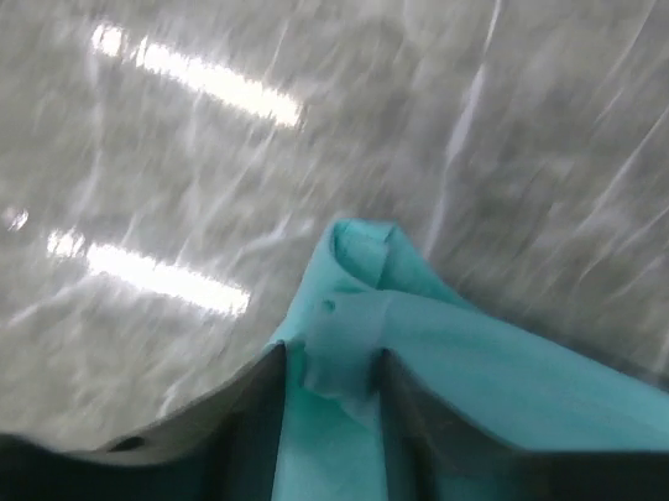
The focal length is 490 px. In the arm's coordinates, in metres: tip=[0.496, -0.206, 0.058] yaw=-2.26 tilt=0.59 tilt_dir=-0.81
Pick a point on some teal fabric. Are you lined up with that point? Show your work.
Teal fabric: pixel (369, 297)
Where the gripper would land: (331, 334)
Error right in the image: about 0.014 m
Error up in the image: about 0.011 m
Image right, in the arm's axes = (cos(yaw), sin(yaw)) = (cos(-2.26), sin(-2.26)) = (-0.636, -0.772)
Image up, in the arm's axes = (-sin(yaw), cos(yaw)) = (0.772, -0.636)
Move = error right * image right + error up * image up = 0.014 * (-0.636, -0.772) + 0.011 * (0.772, -0.636) = (0.000, -0.018) m
Goal = tip + move = (0.496, -0.206) + (0.000, -0.018) = (0.496, -0.224) m
Length of the move = sqrt(0.000^2 + (-0.018)^2) = 0.018 m
Lined up (within 0.02 m)? 0.018 < 0.02, so yes
